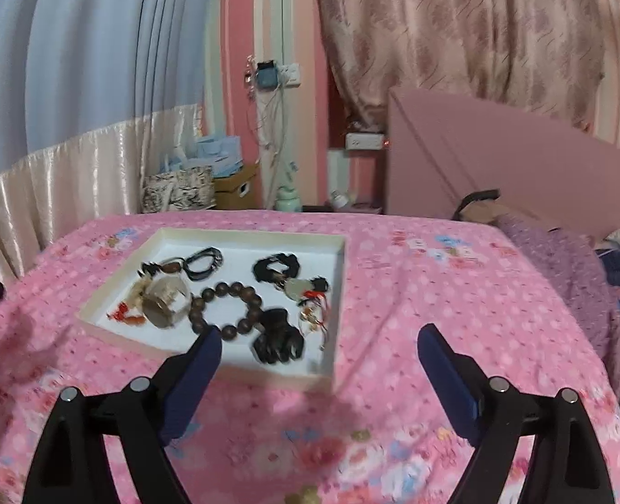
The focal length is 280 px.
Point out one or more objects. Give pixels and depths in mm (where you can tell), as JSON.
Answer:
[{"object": "pale pendant", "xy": [295, 288], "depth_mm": 343}, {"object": "watch", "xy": [165, 301], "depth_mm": 291}, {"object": "tray", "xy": [335, 295]}, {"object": "wooden bead bracelet", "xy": [231, 310]}, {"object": "red-corded charm", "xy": [315, 310], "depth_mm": 315}]

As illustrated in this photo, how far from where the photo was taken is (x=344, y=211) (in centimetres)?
107.3

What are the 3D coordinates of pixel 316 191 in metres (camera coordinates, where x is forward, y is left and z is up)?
(1.140, -0.026, 0.251)

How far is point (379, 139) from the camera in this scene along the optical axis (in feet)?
3.228

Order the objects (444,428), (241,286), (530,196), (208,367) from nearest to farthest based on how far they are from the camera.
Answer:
(208,367) < (444,428) < (241,286) < (530,196)

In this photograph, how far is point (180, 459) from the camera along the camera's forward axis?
0.164 m

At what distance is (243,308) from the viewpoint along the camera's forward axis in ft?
1.068

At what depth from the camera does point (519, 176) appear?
87.4 centimetres

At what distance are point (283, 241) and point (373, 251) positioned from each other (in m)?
0.136

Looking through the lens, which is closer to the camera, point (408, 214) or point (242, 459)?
point (242, 459)

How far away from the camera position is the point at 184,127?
0.983 meters

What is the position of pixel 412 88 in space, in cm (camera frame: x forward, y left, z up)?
(82.4, -35.8, 57.8)

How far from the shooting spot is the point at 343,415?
0.206m

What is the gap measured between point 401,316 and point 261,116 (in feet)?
3.202

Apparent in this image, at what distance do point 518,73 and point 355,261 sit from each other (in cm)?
112.4

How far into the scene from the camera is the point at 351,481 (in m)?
0.154

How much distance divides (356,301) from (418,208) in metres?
0.781

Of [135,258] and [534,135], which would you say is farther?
[534,135]
